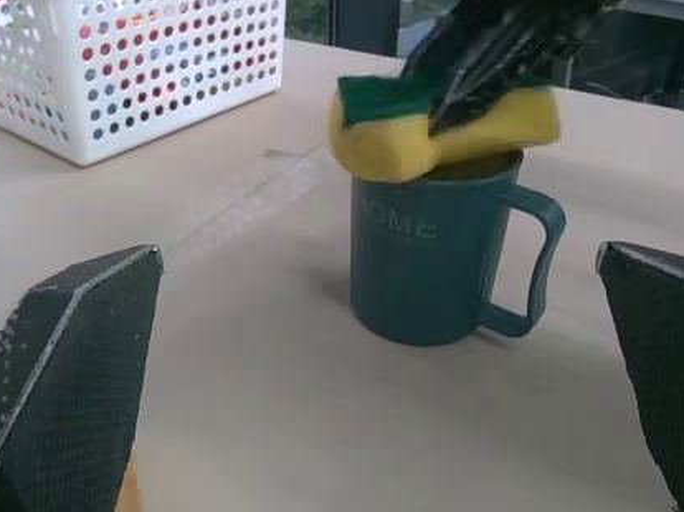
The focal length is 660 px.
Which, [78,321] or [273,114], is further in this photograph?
[273,114]

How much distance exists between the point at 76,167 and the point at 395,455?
341 mm

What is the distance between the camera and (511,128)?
25.9 centimetres

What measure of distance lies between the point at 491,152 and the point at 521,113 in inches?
0.91

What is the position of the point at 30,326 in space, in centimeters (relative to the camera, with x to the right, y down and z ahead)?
(-3.2, 0.7, 6.7)

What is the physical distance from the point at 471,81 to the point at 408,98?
0.025 meters

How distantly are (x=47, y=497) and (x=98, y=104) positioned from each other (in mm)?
446

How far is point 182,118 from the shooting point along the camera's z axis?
1.762 ft

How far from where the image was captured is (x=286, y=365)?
31.0cm

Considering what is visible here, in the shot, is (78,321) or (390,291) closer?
(78,321)

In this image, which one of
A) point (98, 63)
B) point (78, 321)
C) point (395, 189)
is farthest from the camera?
point (98, 63)

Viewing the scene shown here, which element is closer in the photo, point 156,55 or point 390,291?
point 390,291

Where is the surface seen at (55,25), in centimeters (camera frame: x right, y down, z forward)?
(-18.9, -15.2, 41.8)

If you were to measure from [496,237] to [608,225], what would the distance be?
15.3 cm

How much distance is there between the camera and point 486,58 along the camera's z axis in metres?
0.252

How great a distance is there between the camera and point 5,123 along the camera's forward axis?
0.529 metres

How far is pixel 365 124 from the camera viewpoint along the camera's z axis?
0.822 ft

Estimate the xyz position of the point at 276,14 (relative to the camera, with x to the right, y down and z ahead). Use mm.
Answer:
(-58, -217, 574)

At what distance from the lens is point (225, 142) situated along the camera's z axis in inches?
20.69

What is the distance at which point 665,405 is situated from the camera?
0.083 metres

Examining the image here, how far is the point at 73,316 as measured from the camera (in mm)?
69

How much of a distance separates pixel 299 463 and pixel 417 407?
0.191 ft

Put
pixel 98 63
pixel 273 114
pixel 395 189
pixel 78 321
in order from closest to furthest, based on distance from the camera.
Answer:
pixel 78 321 < pixel 395 189 < pixel 98 63 < pixel 273 114
